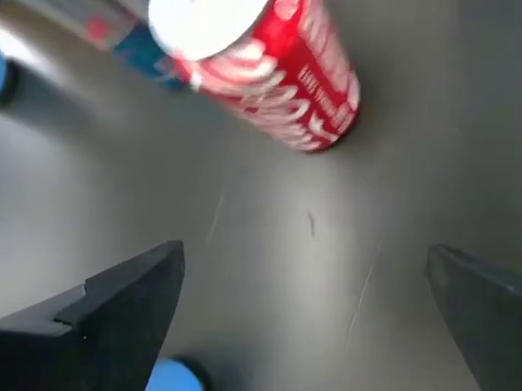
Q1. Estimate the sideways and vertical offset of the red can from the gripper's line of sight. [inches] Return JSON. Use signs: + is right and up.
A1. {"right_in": -0.7, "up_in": 2.5}

